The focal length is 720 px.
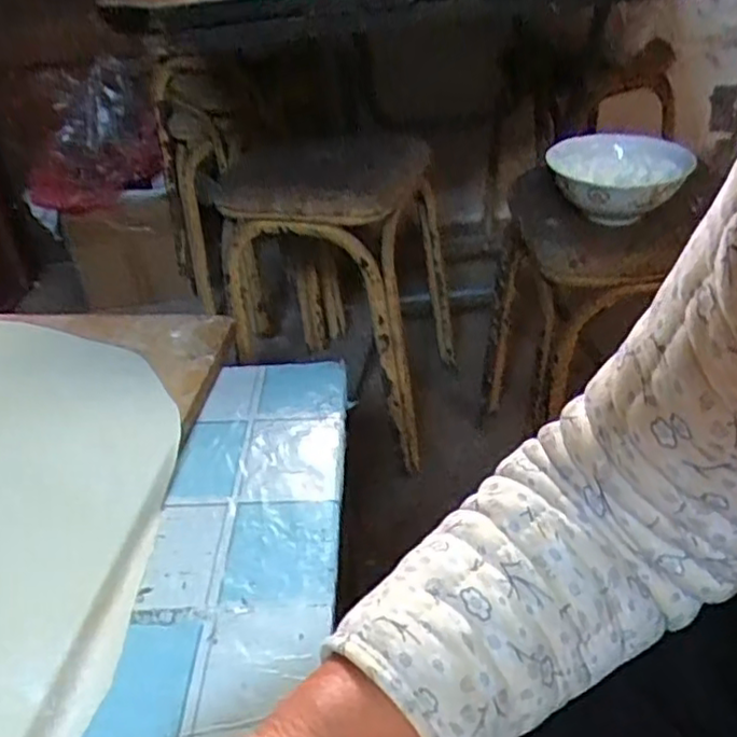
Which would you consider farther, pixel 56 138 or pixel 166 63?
pixel 56 138

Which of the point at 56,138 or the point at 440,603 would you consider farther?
the point at 56,138

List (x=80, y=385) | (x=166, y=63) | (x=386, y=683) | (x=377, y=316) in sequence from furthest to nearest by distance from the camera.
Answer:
1. (x=166, y=63)
2. (x=377, y=316)
3. (x=80, y=385)
4. (x=386, y=683)

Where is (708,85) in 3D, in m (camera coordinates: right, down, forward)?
(0.769, -0.640, 1.623)

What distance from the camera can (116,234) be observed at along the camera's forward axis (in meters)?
1.725

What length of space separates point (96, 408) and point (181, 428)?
97 mm

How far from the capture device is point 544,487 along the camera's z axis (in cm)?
36.9

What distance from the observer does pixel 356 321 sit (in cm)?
157.8

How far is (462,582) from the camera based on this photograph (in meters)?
0.330

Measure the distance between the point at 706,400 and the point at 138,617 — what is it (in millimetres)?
387

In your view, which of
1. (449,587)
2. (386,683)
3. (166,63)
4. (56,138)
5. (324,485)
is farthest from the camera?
(56,138)

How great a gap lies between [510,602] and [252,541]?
257 millimetres

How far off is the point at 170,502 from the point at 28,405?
188 mm

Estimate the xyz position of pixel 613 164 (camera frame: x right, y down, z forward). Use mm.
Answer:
(284, -237, 832)

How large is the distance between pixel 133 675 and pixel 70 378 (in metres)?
0.332

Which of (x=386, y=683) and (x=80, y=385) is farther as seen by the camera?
(x=80, y=385)

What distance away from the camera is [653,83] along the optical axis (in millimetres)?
1319

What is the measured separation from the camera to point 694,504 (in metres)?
0.313

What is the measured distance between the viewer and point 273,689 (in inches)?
17.28

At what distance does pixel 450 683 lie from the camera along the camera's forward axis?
11.80 inches

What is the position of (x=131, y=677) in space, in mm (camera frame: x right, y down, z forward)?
(-149, 194, 451)

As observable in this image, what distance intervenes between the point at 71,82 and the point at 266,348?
0.818 m

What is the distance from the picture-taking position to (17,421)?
632mm
